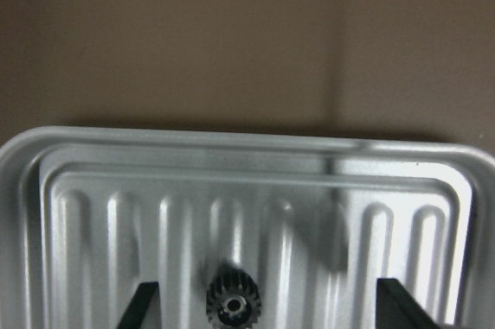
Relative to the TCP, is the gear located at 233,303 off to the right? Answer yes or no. no
